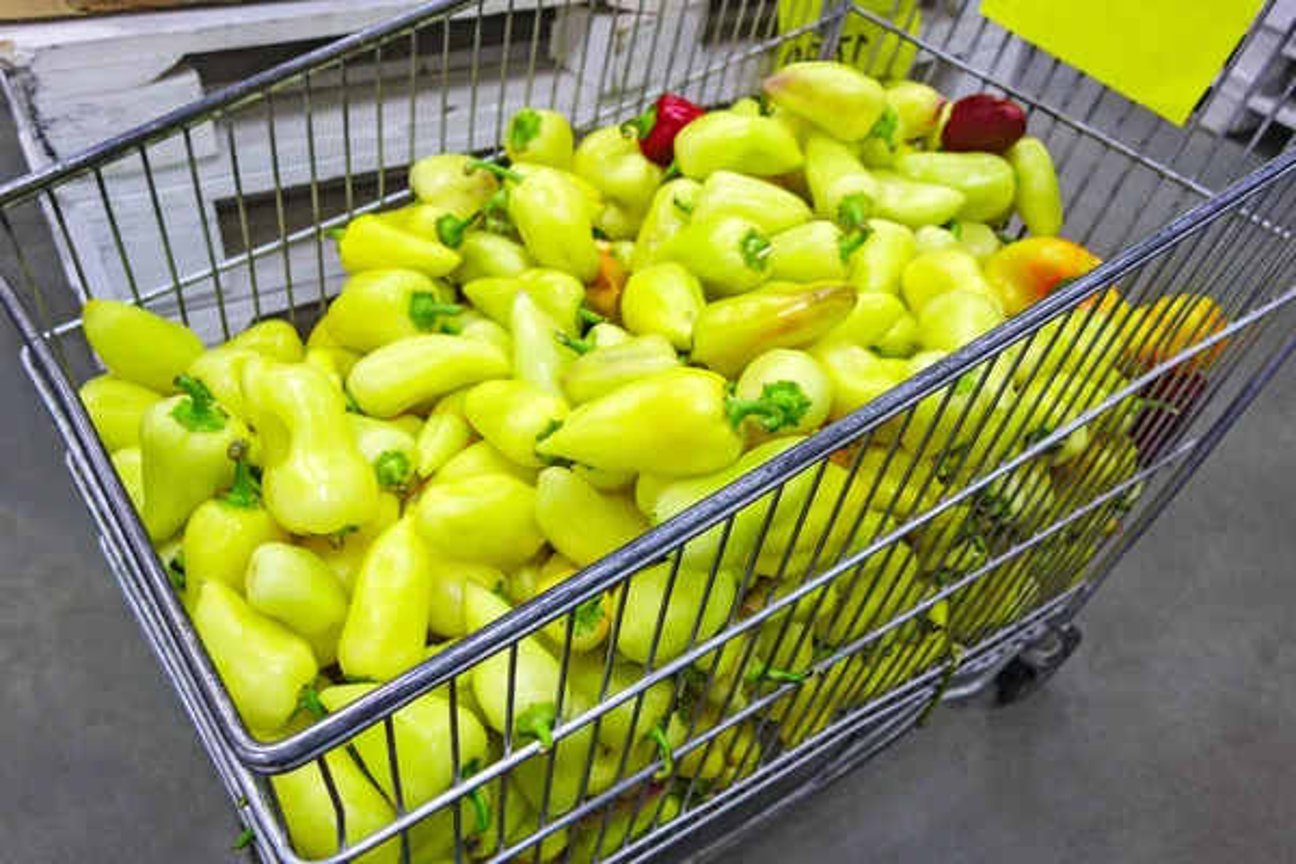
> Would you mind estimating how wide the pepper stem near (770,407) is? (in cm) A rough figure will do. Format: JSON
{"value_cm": 3}
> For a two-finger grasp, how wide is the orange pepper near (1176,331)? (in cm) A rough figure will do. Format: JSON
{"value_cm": 7}
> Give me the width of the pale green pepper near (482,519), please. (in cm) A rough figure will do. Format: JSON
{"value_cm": 6}
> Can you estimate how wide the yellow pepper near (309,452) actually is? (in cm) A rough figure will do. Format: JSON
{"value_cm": 7}
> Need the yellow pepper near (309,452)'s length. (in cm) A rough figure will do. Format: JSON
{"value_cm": 11}
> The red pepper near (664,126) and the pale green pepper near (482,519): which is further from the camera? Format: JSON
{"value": "red pepper"}
